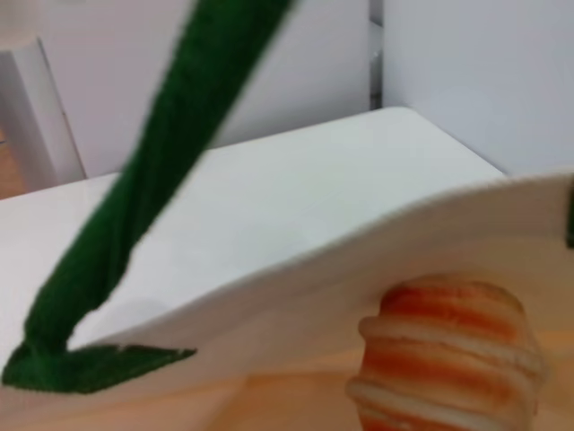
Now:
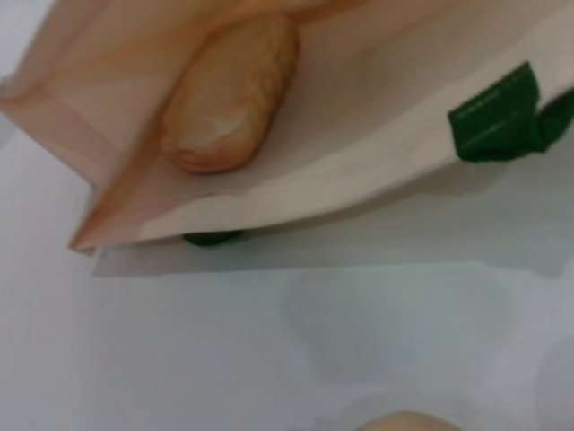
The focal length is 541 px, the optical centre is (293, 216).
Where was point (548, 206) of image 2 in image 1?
out of view
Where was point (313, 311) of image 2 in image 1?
out of view
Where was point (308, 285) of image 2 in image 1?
out of view
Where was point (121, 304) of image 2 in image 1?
out of view
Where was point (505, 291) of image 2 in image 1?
out of view
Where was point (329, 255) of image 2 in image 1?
out of view
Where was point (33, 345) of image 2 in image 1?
out of view
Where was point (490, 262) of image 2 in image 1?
out of view
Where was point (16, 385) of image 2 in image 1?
out of view
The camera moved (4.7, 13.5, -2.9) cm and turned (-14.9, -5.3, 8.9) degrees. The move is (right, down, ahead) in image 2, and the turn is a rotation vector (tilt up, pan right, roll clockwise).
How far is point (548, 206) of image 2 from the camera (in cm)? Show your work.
Same point in image 1: out of view, so can't triangulate
Estimated depth ≈ 25.5 cm
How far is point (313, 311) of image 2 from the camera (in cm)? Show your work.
Same point in image 1: out of view, so can't triangulate
Estimated depth ≈ 25.6 cm
